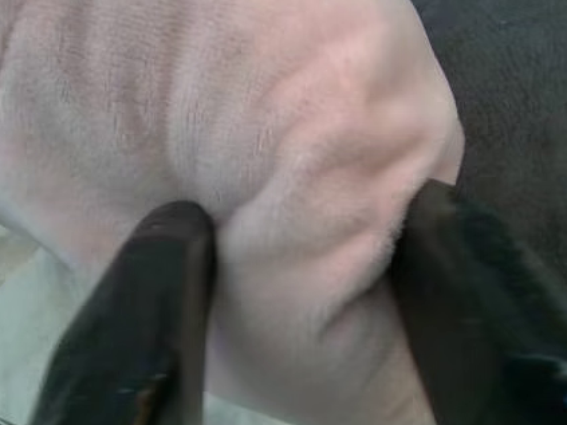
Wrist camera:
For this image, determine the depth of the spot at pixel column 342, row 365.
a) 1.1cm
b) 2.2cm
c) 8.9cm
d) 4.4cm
c

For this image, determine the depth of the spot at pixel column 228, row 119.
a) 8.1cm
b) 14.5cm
a

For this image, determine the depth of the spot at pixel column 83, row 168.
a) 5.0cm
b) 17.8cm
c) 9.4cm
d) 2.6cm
c

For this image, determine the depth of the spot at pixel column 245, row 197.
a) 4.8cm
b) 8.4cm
b

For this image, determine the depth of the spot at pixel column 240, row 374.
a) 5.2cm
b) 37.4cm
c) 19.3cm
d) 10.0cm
d

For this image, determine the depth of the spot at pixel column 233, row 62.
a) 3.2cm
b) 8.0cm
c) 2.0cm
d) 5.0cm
b

